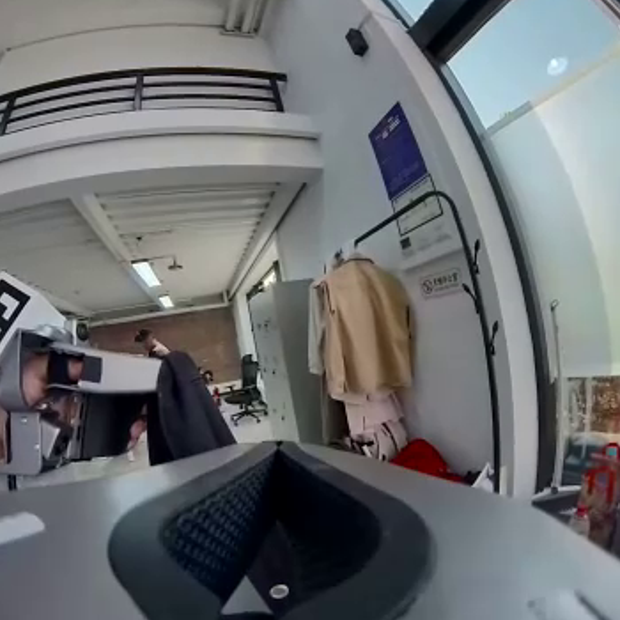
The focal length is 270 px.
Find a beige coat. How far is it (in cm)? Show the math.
Position in the image: (367, 341)
Edge pixels: (360, 258), (371, 394)
Size in the image = √((371 - 360)² + (394 - 258)²) = 136 px
Physical size ≈ 73.3 cm
Depth = focal length × physical size / size in the image = 270 × 73.3 / 136 = 145.5 cm
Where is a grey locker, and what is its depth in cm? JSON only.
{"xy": [280, 309], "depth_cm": 229.8}
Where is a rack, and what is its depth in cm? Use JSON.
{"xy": [470, 252], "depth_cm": 82.9}
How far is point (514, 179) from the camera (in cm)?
99.0
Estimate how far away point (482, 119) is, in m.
1.043
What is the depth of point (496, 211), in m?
1.018
